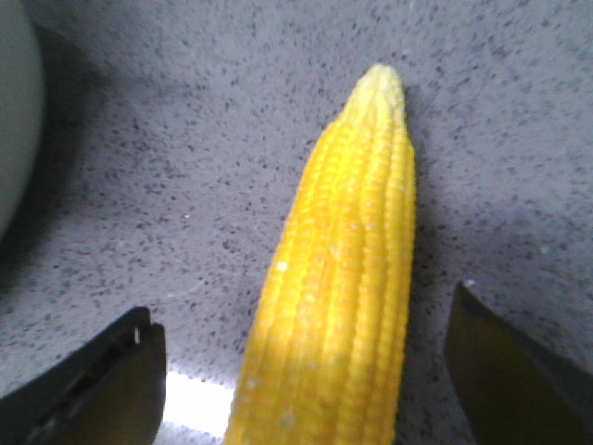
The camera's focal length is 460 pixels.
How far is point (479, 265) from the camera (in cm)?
17.6
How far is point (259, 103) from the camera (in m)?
0.217
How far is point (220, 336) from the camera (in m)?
0.186
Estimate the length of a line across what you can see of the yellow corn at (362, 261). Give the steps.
Physical size ≈ 4.5 cm
Endpoints: (276, 251), (411, 267)
Apparent size = √((411 − 276)² + (267 − 251)²) = 136 px
